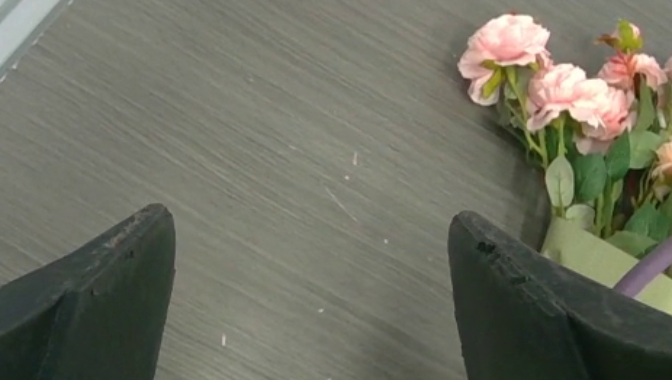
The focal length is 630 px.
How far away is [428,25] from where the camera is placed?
21.62 inches

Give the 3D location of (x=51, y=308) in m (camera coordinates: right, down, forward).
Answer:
(-0.039, 0.016, 0.085)

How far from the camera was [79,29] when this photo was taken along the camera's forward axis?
445 millimetres

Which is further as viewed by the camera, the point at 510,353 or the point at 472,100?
the point at 472,100

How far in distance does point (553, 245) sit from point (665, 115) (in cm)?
17.7

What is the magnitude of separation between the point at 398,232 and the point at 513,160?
130mm

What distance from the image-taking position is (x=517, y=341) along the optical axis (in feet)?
0.325

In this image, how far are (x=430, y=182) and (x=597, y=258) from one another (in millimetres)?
132

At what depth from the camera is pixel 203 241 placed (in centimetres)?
42.7

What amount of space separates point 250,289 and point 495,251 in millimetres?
332

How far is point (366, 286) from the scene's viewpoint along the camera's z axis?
17.92 inches

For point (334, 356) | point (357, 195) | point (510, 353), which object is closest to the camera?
point (510, 353)

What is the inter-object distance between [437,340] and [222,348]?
0.154 meters

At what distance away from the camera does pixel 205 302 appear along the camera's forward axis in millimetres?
416

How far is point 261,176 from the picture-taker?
45.5 centimetres

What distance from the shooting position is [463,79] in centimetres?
54.3

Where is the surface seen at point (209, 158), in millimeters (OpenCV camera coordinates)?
(-91, -23, 447)

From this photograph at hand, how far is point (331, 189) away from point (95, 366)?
0.375 metres

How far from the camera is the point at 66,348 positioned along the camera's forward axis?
0.281ft

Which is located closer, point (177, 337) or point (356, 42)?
point (177, 337)

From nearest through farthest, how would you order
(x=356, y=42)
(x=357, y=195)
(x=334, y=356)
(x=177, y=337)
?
(x=177, y=337), (x=334, y=356), (x=357, y=195), (x=356, y=42)

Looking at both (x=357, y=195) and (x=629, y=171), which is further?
(x=629, y=171)

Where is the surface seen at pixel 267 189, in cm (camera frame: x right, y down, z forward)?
(-5.0, -0.1, 45.4)
